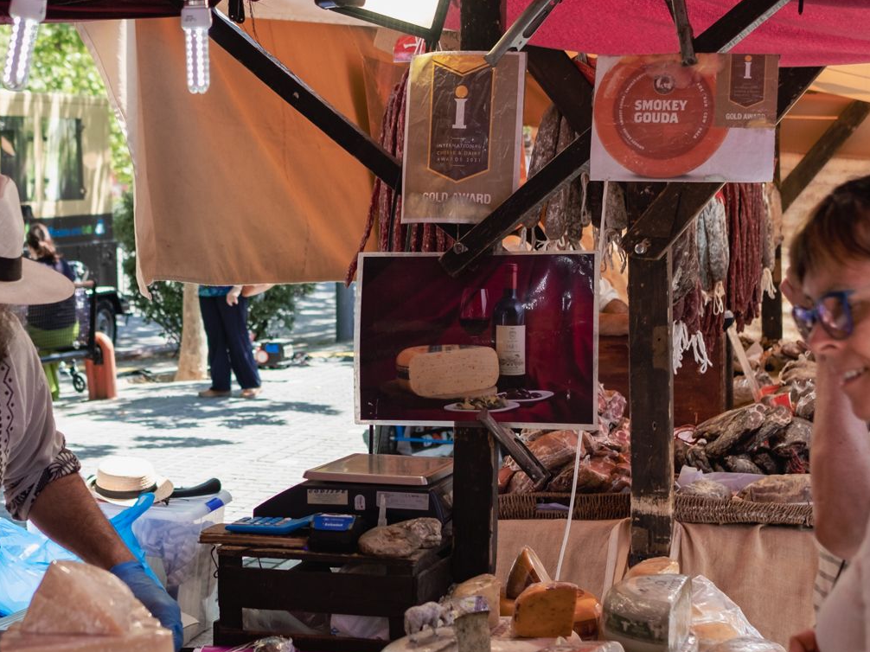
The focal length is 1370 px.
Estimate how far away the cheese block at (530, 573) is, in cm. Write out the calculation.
Opposite edges: (504, 595), (549, 573)
Physical size ≈ 12.1 cm
Size in the image = sqrt((549 - 504)^2 + (595 - 573)^2) = 50 px
Depth = focal length * physical size / size in the image = 1370 * 12.1 / 50 = 331.5 cm
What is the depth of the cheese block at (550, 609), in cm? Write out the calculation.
Opposite edges: (514, 611), (575, 610)
Physical size ≈ 12.4 cm
Size in the image = sqrt((575 - 514)^2 + (611 - 610)^2) = 61 px
Depth = focal length * physical size / size in the image = 1370 * 12.4 / 61 = 278.5 cm
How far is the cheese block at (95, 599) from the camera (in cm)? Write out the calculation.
Opposite edges: (24, 614), (153, 619)
Physical size ≈ 16.6 cm
Size in the image = sqrt((153 - 24)^2 + (619 - 614)^2) = 129 px
Depth = focal length * physical size / size in the image = 1370 * 16.6 / 129 = 176.3 cm
